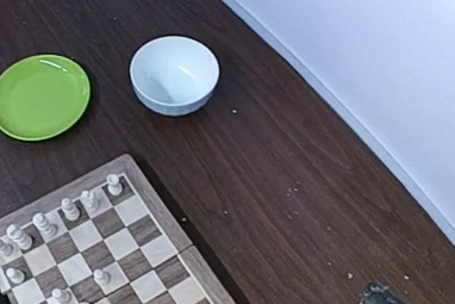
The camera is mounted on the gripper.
Question: How wide is the bowl at <174, 75> where the fingers would close on it (mm)? Roughly is fine. Reply in plain English.
Answer: The estimated width of the bowl at <174, 75> is 120 mm.

Question: Estimate how far from the lens the bowl at <174, 75> is. I need it in mm. Roughly is fine. Reply in plain English.
Answer: In this image, the depth of the bowl at <174, 75> is roughly 584 mm.

Question: Now find how far the bowl at <174, 75> is from the board at <130, 244>. I need it in mm. Roughly is fine. Reply in plain English.
Answer: The distance separating the board at <130, 244> and the bowl at <174, 75> is roughly 252 mm.

